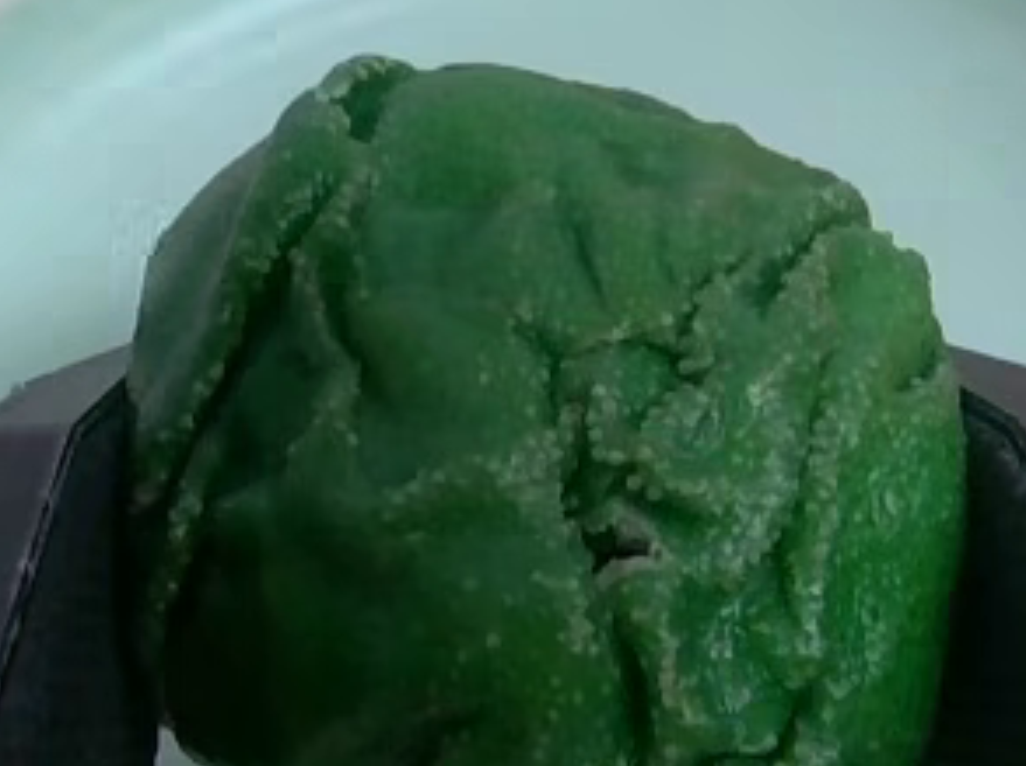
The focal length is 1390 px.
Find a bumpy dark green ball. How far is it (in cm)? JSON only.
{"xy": [548, 515], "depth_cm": 7.0}
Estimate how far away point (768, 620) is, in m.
0.071
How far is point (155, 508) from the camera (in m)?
0.083
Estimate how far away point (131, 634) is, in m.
0.084
